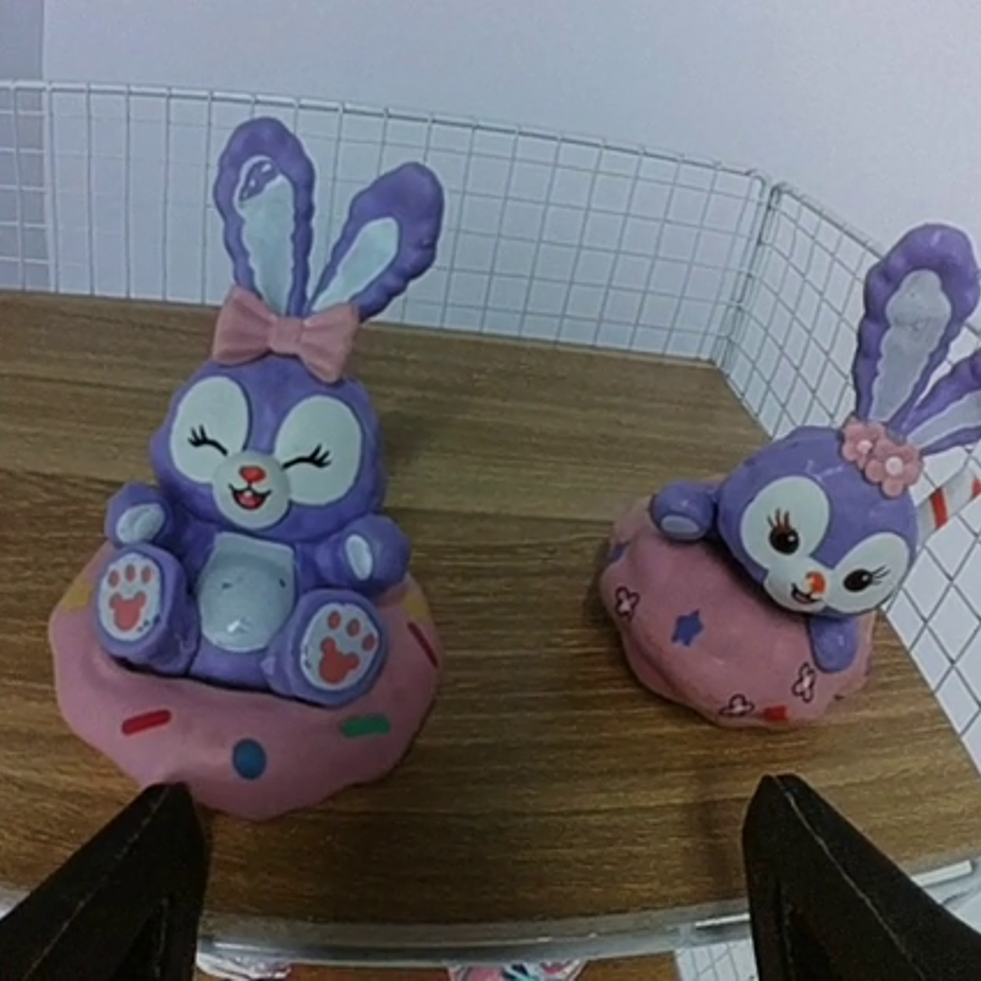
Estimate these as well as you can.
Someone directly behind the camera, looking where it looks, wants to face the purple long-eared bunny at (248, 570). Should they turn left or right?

left

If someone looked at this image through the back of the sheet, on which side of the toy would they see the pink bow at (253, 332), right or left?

right

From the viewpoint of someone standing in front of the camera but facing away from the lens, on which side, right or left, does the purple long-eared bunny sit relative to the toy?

left

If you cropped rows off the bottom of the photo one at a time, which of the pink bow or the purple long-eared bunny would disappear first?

the purple long-eared bunny

